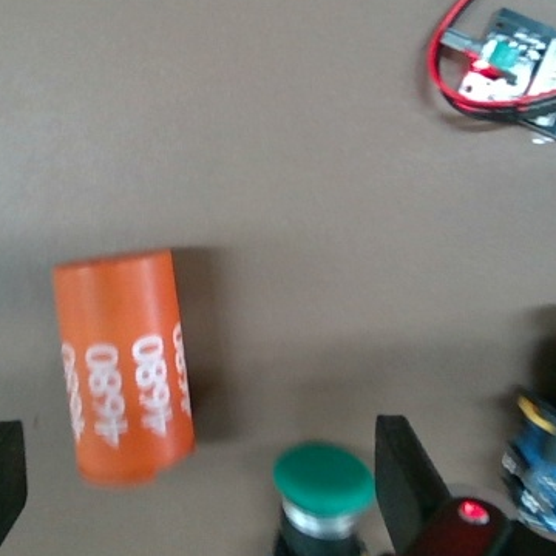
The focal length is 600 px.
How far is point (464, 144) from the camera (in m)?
0.229
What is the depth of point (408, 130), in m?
0.231
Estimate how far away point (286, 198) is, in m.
0.239
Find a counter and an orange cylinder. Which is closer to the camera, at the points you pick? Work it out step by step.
Counter: pixel (51, 61), depth ≈ 24.9 cm
Orange cylinder: pixel (125, 365), depth ≈ 21.2 cm
Compare the depths: 21.2 < 24.9
Closer: orange cylinder
